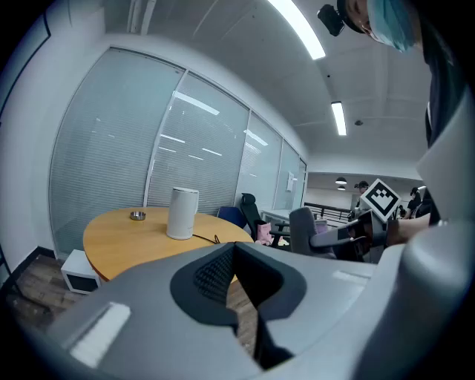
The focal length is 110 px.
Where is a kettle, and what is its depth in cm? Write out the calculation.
Location: (182, 213)
Edges: (169, 212), (195, 215)
Size in the image = sqrt((195 - 169)^2 + (215 - 212)^2) = 26 px
Actual size ≈ 13.1 cm
Depth = focal length * actual size / size in the image = 110 * 13.1 / 26 = 55.4 cm
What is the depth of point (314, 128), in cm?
303.3
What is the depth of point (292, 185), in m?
2.978
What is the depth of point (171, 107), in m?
0.913
